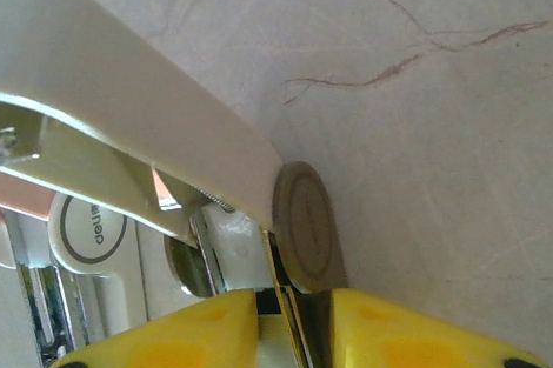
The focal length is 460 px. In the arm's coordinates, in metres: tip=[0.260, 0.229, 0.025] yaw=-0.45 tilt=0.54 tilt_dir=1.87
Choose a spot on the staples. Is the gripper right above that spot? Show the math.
Staples: at (298, 356)
Spot straight below the gripper: (292, 313)
Error right in the picture ≈ 0.003 m
Error up in the picture ≈ -0.008 m
Picture right, in the arm's axes = (cos(yaw), sin(yaw)) = (cos(-0.45), sin(-0.45)) = (0.900, -0.435)
Picture up, in the arm's axes = (-sin(yaw), cos(yaw)) = (0.435, 0.900)
Move = error right × picture right + error up × picture up = 0.003 × (0.900, -0.435) + (-0.008) × (0.435, 0.900) = (-0.001, -0.009) m
Goal = tip + move = (0.260, 0.229) + (-0.001, -0.009) = (0.259, 0.220) m
Length of the move = √((-0.001)² + (-0.009)²) = 0.009 m
Lined up (within 0.02 m)? 0.009 < 0.02, so yes
